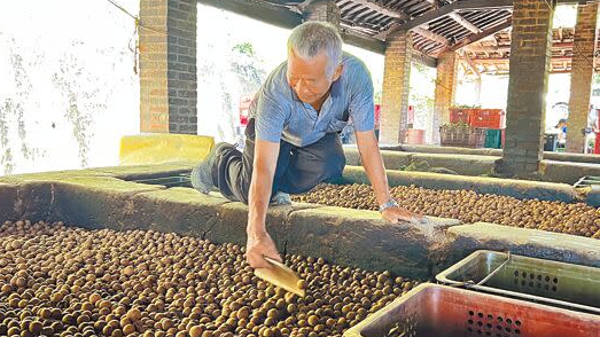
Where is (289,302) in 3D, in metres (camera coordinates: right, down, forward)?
(-0.05, 0.62, 2.30)

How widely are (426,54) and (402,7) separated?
3.76 m

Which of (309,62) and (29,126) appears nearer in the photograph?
(309,62)

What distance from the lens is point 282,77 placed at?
93.5 inches

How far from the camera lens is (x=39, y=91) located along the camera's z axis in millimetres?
8799

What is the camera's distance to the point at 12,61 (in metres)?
8.38

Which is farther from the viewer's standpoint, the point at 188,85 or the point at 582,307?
the point at 188,85

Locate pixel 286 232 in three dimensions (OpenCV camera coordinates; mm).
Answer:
(-79, 375, 2927)

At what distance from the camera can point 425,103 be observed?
23.0m

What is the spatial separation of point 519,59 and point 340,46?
16.1ft

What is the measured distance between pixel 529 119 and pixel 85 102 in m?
7.71

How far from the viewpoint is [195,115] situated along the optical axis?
6.56m

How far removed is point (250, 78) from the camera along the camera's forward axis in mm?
15480

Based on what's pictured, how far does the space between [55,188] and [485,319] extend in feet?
10.4

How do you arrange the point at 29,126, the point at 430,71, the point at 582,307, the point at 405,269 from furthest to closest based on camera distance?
the point at 430,71, the point at 29,126, the point at 405,269, the point at 582,307

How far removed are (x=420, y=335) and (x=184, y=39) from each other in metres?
5.33

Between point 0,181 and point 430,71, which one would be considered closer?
point 0,181

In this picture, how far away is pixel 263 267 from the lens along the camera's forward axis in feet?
6.40

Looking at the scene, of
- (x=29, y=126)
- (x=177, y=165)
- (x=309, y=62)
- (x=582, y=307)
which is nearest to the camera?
(x=582, y=307)

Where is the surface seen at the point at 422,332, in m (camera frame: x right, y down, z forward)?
(0.46, 0.62, 1.83)

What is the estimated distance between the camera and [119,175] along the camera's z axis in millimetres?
4229

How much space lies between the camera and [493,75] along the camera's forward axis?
19.4 metres

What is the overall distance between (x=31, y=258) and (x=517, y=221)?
3.34m
